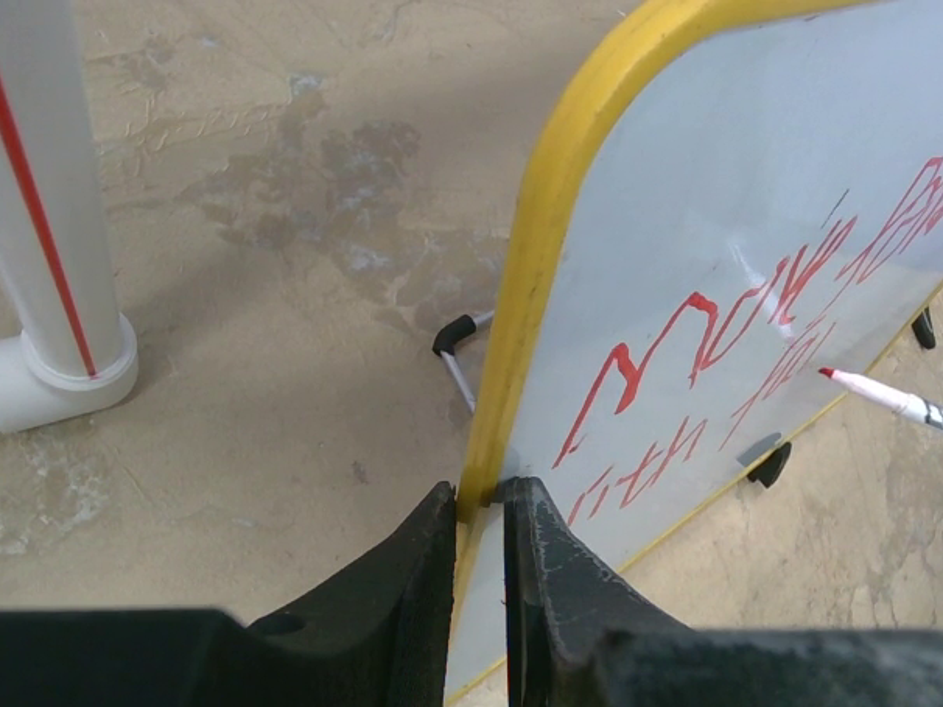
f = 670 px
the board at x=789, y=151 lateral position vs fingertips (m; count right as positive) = 0.057
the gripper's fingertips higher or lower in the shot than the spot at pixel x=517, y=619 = higher
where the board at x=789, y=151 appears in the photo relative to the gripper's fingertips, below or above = above
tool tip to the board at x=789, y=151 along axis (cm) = 3.2
